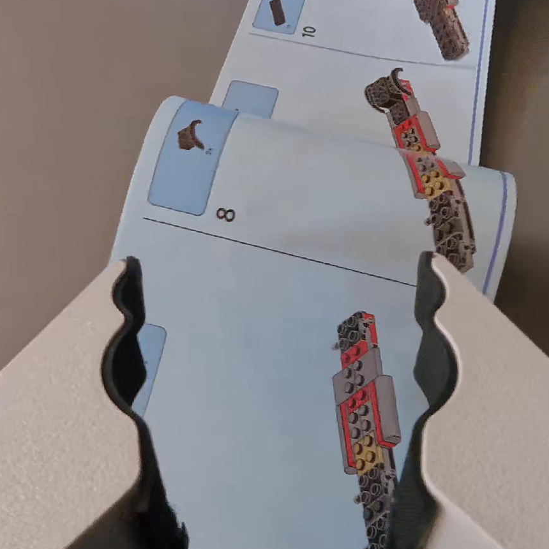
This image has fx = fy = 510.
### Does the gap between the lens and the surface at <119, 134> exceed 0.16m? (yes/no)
yes

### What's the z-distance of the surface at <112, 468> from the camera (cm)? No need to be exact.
7cm

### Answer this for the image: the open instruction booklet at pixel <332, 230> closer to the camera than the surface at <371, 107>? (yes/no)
yes

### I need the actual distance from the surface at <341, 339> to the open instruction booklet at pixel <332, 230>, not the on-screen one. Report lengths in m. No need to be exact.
0.04m

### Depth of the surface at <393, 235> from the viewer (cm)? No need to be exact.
17cm

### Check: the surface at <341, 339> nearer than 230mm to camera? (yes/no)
yes

